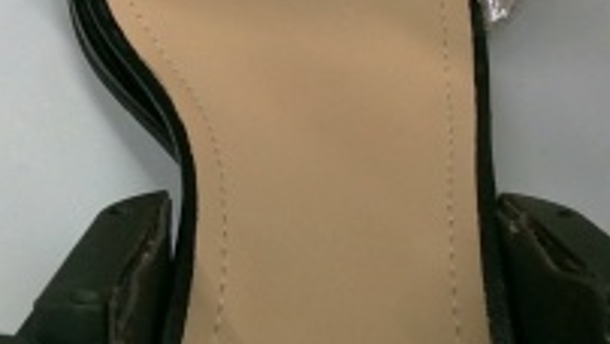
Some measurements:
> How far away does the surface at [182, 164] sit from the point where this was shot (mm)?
Roughly 94 mm.
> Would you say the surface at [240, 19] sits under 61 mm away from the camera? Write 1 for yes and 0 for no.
0
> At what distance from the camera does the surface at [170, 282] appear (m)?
Depth: 0.086 m.
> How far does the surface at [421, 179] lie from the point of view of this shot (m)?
The surface at [421, 179] sits about 0.095 m away.
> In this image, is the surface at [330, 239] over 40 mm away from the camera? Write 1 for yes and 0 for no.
1
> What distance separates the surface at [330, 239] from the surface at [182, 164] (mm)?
Around 24 mm.
